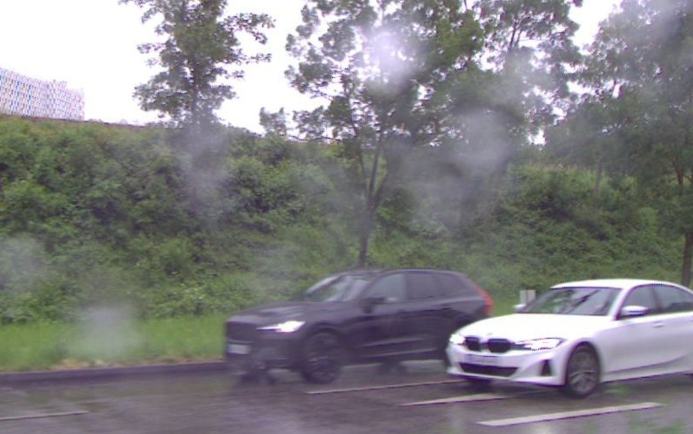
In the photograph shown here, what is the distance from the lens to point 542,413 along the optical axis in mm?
11339

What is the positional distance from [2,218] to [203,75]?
25.4 feet

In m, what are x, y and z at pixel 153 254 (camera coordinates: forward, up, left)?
(22.50, -0.95, 5.22)

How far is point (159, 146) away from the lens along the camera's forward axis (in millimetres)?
29339

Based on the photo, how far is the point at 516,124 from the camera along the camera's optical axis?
20625 mm

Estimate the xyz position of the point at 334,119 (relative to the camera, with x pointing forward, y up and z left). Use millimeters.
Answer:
(20319, 2197, 335)

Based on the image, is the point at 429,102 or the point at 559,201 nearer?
the point at 429,102

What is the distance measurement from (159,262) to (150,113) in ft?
35.5

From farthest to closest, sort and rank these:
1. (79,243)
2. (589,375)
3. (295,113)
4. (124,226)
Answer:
(124,226), (79,243), (295,113), (589,375)

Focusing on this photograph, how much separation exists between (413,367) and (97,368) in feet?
15.9

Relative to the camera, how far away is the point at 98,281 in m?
20.1

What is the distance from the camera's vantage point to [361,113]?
20.3 metres

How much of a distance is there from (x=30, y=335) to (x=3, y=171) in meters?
10.9

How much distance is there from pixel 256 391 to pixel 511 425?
370 cm

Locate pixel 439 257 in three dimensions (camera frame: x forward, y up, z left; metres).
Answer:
(30.47, -1.36, -3.11)

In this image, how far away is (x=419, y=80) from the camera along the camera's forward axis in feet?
69.7

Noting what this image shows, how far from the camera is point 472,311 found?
1198cm

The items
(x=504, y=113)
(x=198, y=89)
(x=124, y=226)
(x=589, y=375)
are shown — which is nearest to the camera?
(x=589, y=375)

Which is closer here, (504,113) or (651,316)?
(651,316)

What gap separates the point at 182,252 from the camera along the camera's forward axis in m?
24.5

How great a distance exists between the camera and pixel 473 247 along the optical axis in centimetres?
3123

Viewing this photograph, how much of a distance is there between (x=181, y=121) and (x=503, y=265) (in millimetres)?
11912

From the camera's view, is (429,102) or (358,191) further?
(429,102)
